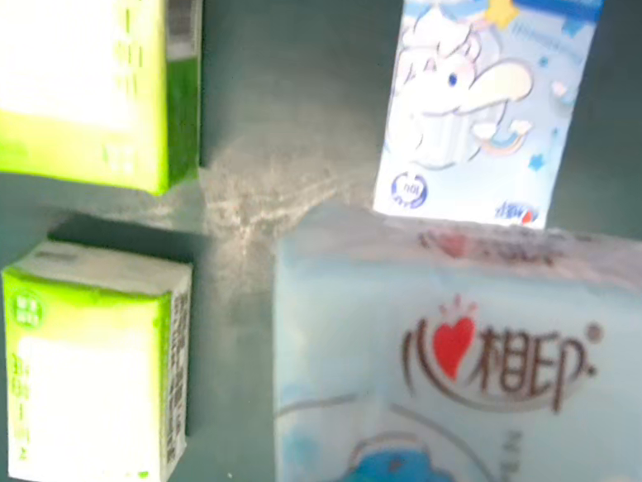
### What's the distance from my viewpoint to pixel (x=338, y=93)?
Looking through the camera, pixel (x=338, y=93) is about 18.3 centimeters away.

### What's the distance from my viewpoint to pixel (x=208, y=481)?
Looking through the camera, pixel (x=208, y=481) is about 24.7 centimeters away.

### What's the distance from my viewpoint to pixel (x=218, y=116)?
Looking through the camera, pixel (x=218, y=116) is about 19.4 centimeters away.

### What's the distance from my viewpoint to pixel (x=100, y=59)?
Looking through the camera, pixel (x=100, y=59) is about 16.6 centimeters away.

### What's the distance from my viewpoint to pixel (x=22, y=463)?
Looking through the camera, pixel (x=22, y=463) is about 21.8 centimeters away.

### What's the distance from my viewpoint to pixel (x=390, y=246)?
Looking through the camera, pixel (x=390, y=246) is about 6.2 centimeters away.

